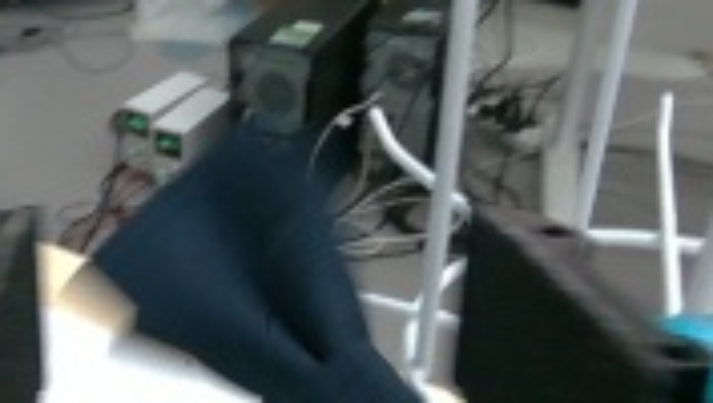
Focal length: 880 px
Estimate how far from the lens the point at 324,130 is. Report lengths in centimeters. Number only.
171.9
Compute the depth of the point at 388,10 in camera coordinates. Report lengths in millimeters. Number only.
1802
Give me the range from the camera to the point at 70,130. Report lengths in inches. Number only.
79.8
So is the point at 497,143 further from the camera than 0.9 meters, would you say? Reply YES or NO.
YES
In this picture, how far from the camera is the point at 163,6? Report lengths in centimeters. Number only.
266.7
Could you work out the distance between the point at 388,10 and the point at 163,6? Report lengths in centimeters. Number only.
110.5
